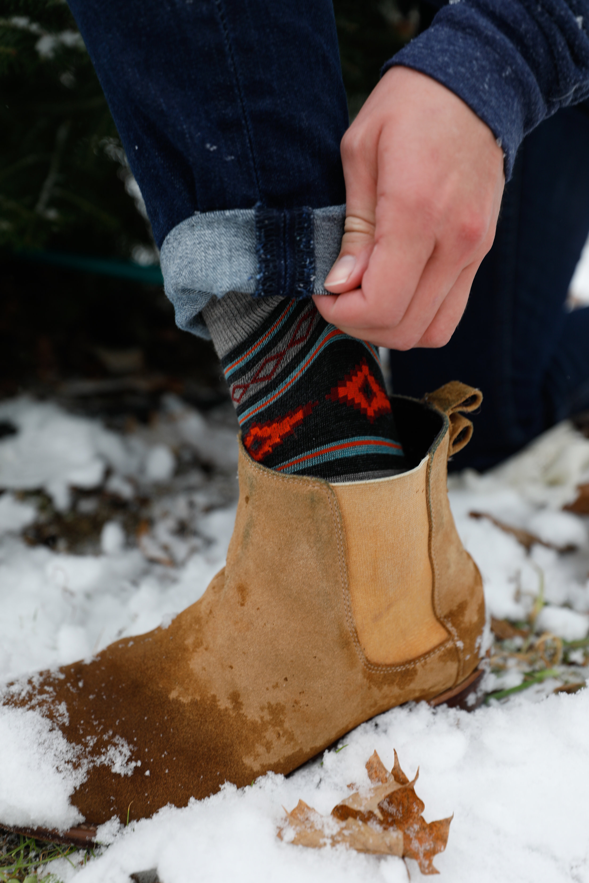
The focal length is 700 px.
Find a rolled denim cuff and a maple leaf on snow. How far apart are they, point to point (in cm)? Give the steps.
Rolled denim cuff: at (248, 257), depth ~ 36.3 cm
Maple leaf on snow: at (375, 820), depth ~ 36.2 cm
Gap in the image plane ~ 30.0 cm
Depth gap = 36.3 - 36.2 = 0.1 cm
Total distance = sqrt(gap in the image plane**2 + depth gap**2) = sqrt(30.0**2 + 0.1**2) = 30.0 cm
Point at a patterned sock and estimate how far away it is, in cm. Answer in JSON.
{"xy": [304, 389], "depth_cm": 41.4}
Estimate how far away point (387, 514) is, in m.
0.39
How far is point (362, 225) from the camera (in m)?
0.36
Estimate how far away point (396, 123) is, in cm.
33.1
